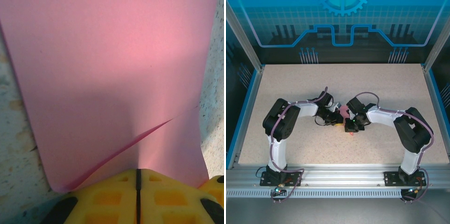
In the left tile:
In the picture from the camera on the wrist, what's the up/down difference between the paper seen at 112,70 and the gripper's direction line? (Unit: millimetres)

Up: 57 mm

Estimate how far the paper seen at 112,70 sits to the left or right of the gripper tips. (Unit: millimetres)

Left: 9 mm

Compute the depth of the paper seen at 112,70 in camera coordinates. (Unit: millimetres)

Approximately 64 mm

